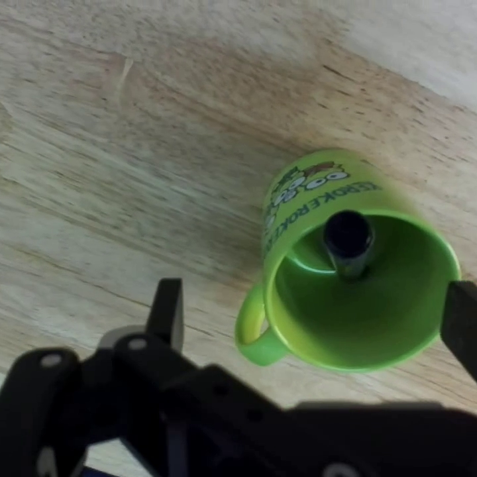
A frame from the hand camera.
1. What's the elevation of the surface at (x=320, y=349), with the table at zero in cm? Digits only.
8.6
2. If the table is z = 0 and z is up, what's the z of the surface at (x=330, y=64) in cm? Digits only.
0.0
